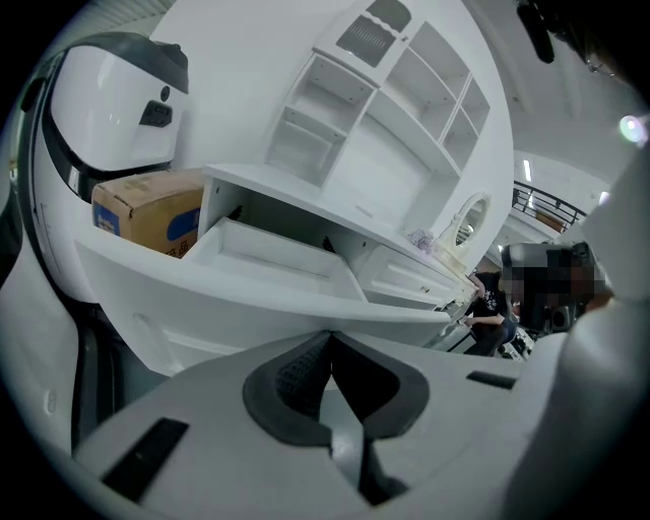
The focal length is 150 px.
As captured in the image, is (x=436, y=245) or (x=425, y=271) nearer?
(x=425, y=271)

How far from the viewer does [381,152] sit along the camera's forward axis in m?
0.766

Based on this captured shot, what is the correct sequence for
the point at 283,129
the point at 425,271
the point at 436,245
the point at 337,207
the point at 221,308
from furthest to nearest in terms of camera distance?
the point at 436,245 → the point at 283,129 → the point at 425,271 → the point at 337,207 → the point at 221,308

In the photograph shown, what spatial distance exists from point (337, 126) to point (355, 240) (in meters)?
0.664

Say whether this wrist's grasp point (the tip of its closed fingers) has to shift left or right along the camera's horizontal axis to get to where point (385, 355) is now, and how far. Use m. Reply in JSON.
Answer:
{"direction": "right", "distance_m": 0.021}

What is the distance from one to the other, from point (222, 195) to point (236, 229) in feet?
0.272

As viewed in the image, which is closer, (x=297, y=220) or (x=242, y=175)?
(x=242, y=175)

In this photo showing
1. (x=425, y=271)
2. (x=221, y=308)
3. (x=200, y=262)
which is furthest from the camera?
(x=425, y=271)

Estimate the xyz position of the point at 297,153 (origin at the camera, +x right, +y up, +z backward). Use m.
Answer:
(-0.152, 0.532, -0.684)

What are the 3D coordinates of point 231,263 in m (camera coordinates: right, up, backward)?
(-0.222, -0.012, -0.322)

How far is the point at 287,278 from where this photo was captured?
1.230ft

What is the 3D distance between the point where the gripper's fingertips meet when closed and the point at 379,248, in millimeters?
292

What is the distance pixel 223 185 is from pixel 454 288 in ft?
3.214

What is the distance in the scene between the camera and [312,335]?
0.099 meters

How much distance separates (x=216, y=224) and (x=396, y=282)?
1.669 ft

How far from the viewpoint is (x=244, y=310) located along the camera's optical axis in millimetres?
92

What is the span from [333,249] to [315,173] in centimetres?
47.9

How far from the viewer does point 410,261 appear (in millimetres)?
420

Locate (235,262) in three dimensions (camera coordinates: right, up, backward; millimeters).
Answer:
(-217, -10, -331)

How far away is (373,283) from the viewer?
42.9 centimetres

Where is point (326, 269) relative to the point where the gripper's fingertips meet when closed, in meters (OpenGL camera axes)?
(-0.009, 0.020, -0.339)

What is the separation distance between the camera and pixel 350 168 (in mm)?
784

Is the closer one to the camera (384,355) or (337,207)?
(384,355)

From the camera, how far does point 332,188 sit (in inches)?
32.43

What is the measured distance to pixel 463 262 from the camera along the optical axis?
56.77 inches

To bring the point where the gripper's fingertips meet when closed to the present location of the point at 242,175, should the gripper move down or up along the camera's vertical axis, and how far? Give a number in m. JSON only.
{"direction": "up", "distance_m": 0.200}

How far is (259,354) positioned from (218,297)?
0.149 ft
